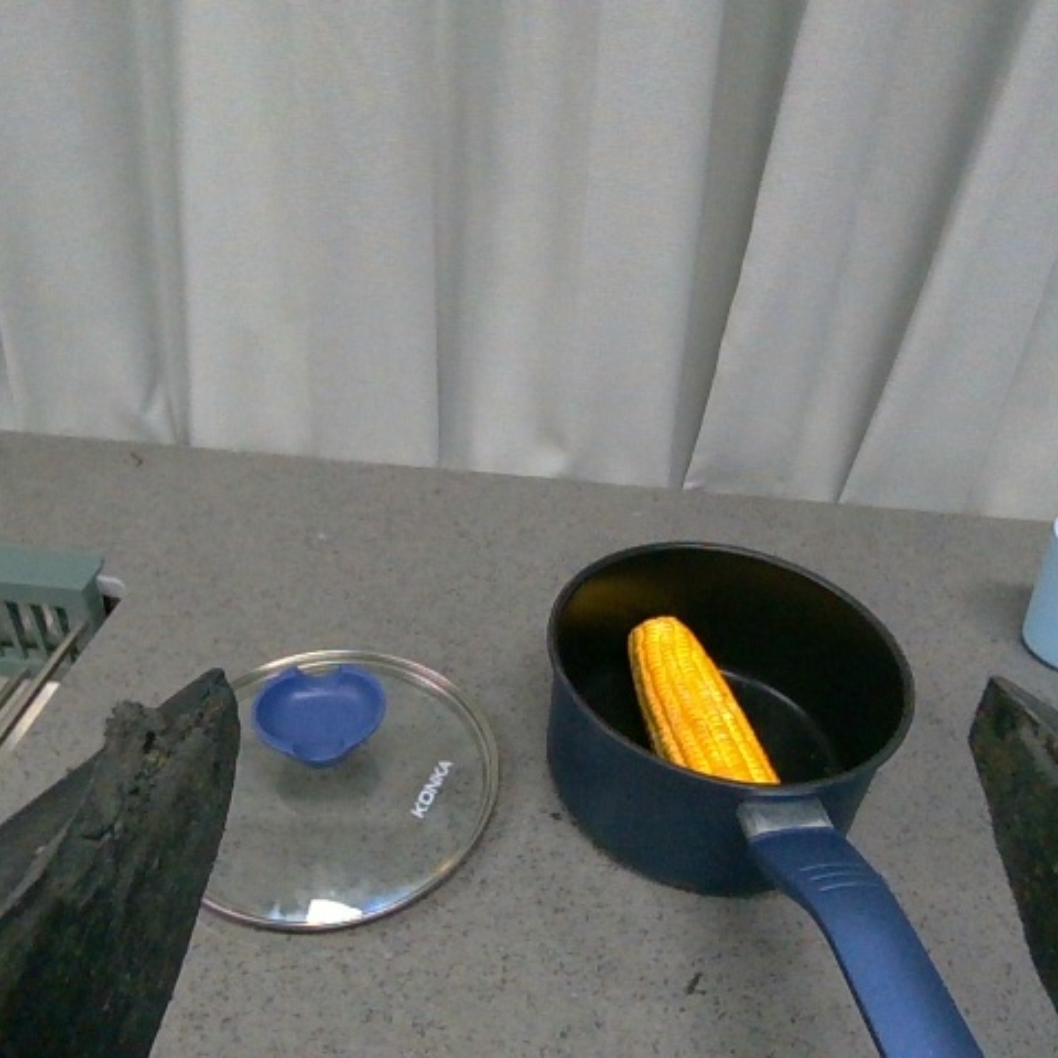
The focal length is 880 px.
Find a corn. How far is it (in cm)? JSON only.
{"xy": [702, 732], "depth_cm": 39.7}
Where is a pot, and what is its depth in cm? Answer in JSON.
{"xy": [814, 671], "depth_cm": 48.2}
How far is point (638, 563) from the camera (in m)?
0.480
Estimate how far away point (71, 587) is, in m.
0.569
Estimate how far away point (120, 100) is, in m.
0.593
